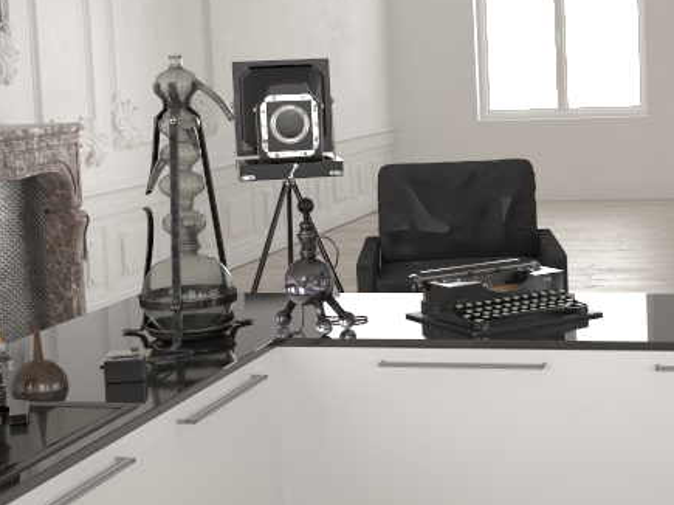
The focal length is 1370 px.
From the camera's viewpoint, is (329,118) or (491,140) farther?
(491,140)

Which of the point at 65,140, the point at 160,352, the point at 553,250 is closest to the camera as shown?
the point at 160,352

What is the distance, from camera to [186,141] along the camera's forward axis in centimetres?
318

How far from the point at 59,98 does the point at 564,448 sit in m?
5.55

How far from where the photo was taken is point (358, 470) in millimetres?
3159

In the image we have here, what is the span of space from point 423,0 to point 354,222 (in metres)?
2.68

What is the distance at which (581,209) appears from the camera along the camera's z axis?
504 inches

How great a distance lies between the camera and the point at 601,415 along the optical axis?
9.70ft

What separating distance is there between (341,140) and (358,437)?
9.44 meters

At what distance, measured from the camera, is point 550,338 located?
2.99 m

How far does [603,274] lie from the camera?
29.8 feet

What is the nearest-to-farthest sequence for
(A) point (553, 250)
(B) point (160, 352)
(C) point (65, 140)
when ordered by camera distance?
(B) point (160, 352)
(A) point (553, 250)
(C) point (65, 140)

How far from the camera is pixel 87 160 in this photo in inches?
326

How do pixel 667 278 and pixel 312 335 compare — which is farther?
pixel 667 278

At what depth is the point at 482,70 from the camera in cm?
1397

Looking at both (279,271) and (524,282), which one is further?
(279,271)

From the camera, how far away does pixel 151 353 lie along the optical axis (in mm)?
3085

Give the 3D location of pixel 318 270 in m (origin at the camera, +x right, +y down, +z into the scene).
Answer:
(-0.04, 0.04, 3.19)

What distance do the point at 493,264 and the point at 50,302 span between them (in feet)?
14.2

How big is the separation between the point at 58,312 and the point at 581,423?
476cm

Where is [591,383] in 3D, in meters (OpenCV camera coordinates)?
(0.55, 0.28, 2.95)

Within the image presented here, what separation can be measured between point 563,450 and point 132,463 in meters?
1.01

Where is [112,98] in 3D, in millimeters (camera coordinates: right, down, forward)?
(-1373, -952, 8533)
